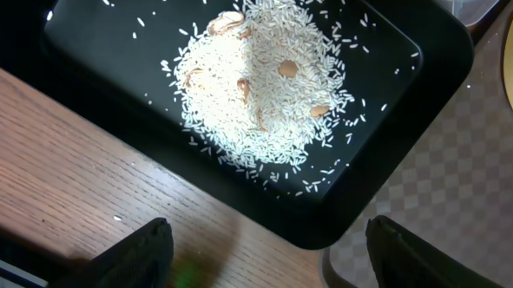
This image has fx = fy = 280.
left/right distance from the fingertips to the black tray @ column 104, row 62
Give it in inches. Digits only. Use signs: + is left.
4.7
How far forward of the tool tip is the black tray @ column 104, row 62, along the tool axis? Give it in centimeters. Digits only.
13.6
